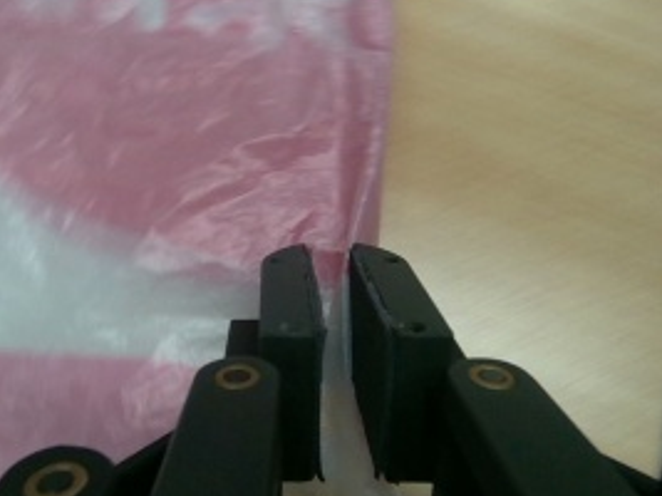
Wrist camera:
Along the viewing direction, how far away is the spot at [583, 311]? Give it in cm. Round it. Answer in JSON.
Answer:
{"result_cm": 15}
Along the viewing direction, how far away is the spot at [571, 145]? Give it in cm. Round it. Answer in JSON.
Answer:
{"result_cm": 16}
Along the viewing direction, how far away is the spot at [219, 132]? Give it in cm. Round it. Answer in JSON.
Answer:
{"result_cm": 13}
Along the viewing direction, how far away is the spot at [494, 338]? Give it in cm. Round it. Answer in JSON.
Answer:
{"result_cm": 14}
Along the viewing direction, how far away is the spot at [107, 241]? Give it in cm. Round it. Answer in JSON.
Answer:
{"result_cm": 12}
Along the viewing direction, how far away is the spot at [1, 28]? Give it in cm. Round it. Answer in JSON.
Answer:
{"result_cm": 14}
